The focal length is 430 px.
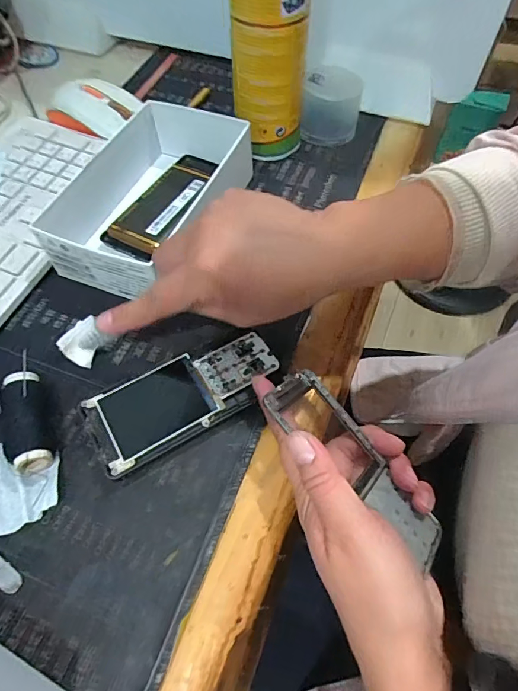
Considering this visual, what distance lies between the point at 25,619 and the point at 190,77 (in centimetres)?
52.6

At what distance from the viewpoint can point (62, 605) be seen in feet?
0.78

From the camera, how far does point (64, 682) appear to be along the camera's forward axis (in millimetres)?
218

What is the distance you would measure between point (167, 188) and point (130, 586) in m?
0.31

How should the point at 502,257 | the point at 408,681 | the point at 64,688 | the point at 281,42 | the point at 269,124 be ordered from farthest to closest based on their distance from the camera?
the point at 269,124
the point at 281,42
the point at 502,257
the point at 64,688
the point at 408,681

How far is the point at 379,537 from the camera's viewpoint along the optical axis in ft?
0.68

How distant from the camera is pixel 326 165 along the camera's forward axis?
426 millimetres

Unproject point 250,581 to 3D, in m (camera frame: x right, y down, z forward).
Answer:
(-0.005, 0.135, 0.247)

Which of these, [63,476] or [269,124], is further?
[269,124]

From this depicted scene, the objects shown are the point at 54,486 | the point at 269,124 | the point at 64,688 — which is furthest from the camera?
the point at 269,124

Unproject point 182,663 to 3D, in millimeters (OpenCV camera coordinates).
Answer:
(-40, 166, 226)

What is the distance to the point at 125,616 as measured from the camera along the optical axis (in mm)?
233

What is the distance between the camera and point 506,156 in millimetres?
294

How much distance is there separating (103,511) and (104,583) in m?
0.04

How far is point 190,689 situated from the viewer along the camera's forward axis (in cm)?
22.2

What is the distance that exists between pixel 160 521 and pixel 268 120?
13.50 inches

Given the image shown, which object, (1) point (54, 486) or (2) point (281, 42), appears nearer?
(1) point (54, 486)

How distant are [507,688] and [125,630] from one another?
17.9 centimetres

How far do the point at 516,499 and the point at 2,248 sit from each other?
38.8 centimetres

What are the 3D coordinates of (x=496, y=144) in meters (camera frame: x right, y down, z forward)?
(0.166, -0.141, 0.302)

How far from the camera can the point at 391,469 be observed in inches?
10.85

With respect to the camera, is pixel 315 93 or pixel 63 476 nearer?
pixel 63 476

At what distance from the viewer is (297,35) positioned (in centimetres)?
33.5
